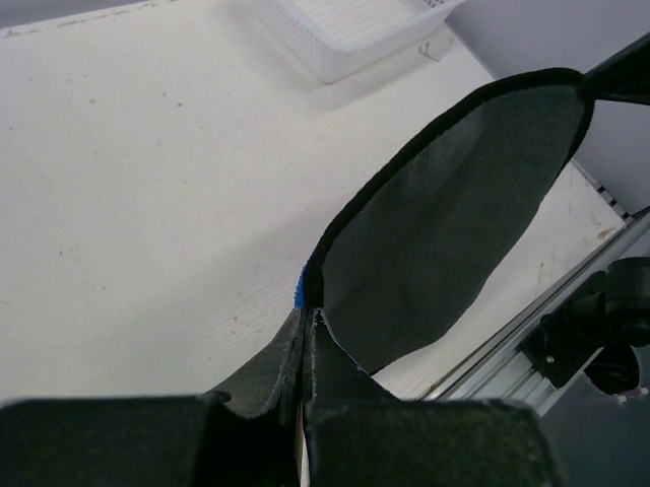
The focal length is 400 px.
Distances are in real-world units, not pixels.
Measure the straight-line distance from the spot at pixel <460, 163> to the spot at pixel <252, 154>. About 35.7 centimeters
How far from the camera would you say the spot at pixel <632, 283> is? About 42.9 centimeters
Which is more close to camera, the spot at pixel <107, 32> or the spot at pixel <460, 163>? The spot at pixel <460, 163>
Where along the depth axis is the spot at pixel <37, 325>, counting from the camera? About 39.8 centimeters
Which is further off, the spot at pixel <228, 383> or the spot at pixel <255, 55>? The spot at pixel <255, 55>
